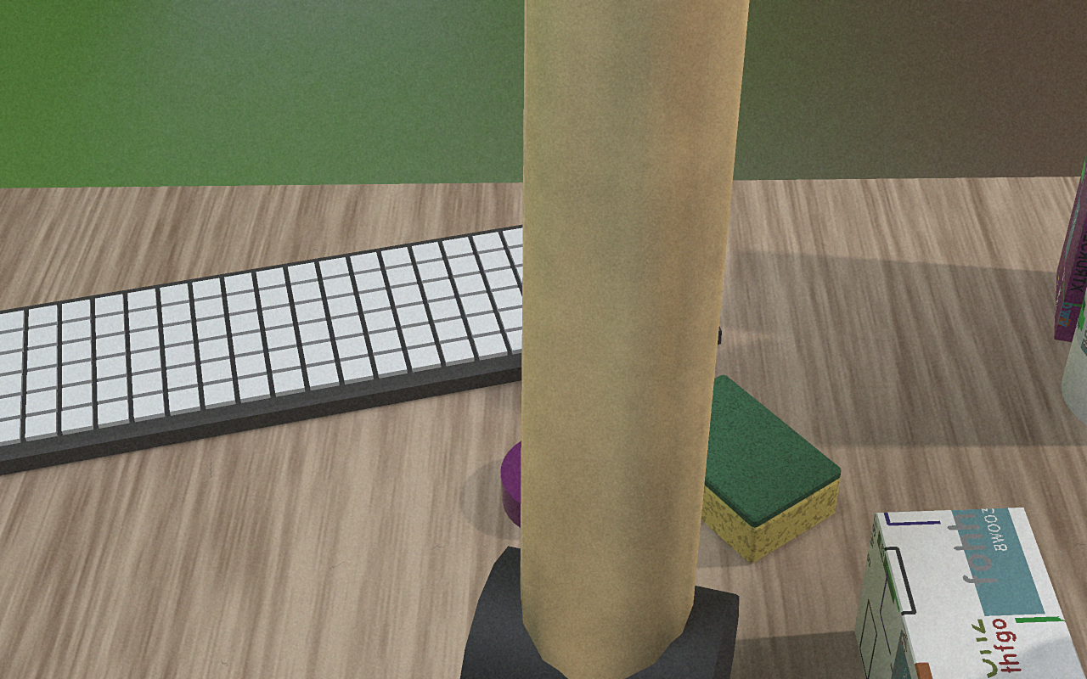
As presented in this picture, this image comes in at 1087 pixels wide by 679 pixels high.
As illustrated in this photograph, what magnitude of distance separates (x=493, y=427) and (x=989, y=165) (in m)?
1.549

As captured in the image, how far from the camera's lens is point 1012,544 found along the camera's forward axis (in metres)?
0.637

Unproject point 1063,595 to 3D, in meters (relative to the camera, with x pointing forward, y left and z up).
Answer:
(0.719, -0.250, -0.123)

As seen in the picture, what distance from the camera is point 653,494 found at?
491 millimetres

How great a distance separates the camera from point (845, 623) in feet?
2.329

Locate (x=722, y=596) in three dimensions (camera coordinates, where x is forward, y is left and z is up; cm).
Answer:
(56.2, -6.7, -9.6)

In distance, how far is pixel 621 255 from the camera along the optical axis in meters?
0.439

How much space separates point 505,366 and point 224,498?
16.9cm

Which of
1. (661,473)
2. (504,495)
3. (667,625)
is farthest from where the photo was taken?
(504,495)

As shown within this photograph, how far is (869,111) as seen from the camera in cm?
229.6

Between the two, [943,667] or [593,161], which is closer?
[593,161]

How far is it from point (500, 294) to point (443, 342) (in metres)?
0.051

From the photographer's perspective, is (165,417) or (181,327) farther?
(181,327)

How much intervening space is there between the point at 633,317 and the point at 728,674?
8.15 inches

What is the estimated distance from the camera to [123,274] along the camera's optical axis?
929mm

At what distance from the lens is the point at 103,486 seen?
791 millimetres

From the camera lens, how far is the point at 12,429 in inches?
31.53
